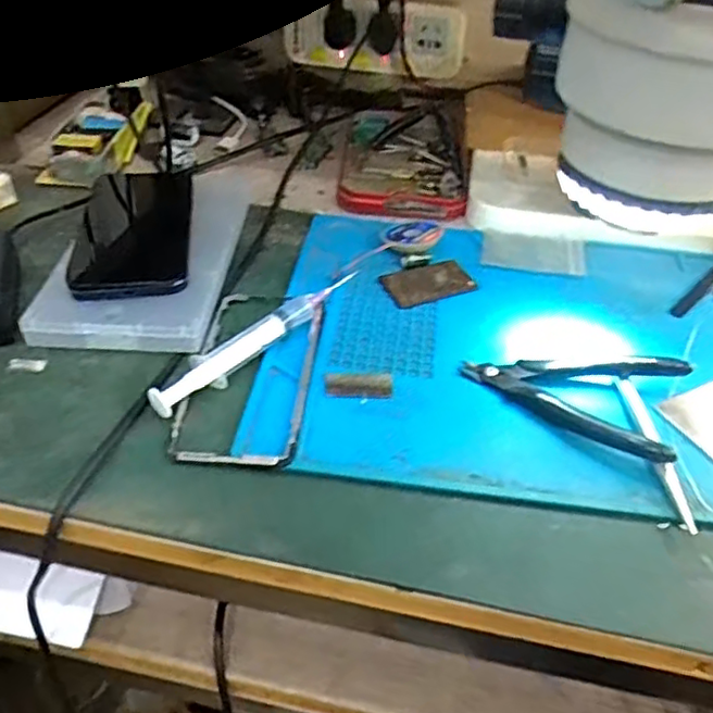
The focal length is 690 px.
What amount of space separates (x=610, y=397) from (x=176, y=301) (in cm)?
25.9

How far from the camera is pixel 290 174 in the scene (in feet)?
1.921

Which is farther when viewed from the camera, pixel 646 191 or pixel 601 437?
pixel 601 437

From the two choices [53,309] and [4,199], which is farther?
[4,199]

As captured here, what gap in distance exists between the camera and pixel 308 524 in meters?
0.328

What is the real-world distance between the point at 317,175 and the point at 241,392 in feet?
0.883

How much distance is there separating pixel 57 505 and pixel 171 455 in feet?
0.188

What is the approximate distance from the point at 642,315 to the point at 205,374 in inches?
11.38

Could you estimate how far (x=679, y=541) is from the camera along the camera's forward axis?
1.064ft

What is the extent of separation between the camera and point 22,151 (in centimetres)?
58.3

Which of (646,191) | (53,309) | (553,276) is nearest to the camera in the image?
(646,191)

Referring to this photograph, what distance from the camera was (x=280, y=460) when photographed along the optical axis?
13.69 inches

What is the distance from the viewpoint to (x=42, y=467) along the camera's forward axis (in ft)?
1.119

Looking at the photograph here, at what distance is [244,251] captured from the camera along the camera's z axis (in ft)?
1.612

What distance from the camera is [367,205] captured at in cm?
54.1

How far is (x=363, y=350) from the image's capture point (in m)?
0.419

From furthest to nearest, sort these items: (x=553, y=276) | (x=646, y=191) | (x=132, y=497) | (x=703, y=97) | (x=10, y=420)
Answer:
(x=553, y=276), (x=10, y=420), (x=132, y=497), (x=646, y=191), (x=703, y=97)

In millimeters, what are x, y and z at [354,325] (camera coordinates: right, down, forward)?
(-1, -20, 434)

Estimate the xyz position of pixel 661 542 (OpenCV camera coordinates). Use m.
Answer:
(0.145, 0.088, 0.326)

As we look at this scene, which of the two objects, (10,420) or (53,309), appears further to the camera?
(53,309)

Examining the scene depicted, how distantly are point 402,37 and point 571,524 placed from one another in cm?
53.8

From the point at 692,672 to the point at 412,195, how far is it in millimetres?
382

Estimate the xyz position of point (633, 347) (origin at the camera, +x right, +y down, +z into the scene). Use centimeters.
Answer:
(17.7, -0.6, 43.9)
